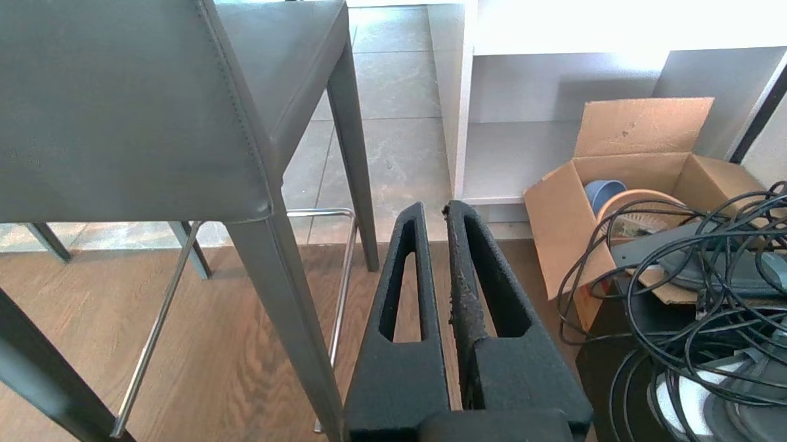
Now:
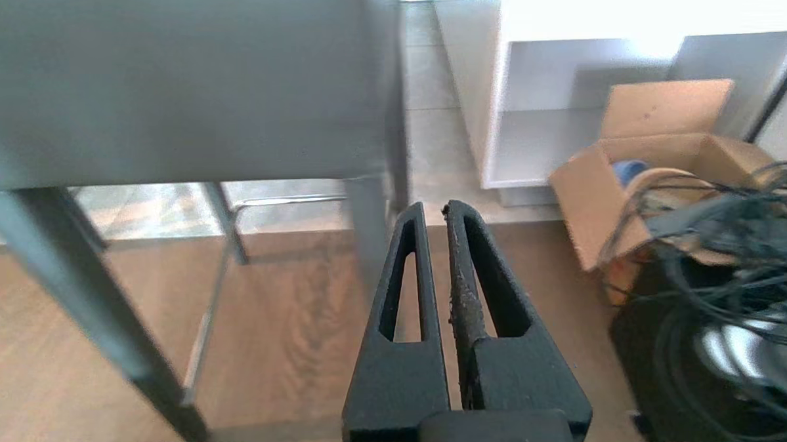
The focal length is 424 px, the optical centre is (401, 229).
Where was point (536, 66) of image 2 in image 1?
[515, 77]
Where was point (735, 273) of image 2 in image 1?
[696, 316]
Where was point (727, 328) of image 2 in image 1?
[680, 380]
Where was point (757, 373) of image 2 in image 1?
[705, 431]
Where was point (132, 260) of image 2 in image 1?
[95, 271]
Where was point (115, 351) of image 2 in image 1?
[28, 384]
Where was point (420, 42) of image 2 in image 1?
[411, 47]
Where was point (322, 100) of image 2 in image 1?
[181, 141]
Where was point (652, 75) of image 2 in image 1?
[639, 87]
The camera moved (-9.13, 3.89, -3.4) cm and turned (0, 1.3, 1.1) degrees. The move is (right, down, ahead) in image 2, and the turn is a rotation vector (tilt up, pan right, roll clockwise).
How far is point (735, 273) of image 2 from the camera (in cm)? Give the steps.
In image 1: (696, 316)
Lens distortion: too large to triangulate
Estimated depth: about 52.1 cm
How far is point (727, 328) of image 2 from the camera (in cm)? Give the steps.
In image 1: (680, 380)
Lens distortion: too large to triangulate
Estimated depth: about 48.5 cm
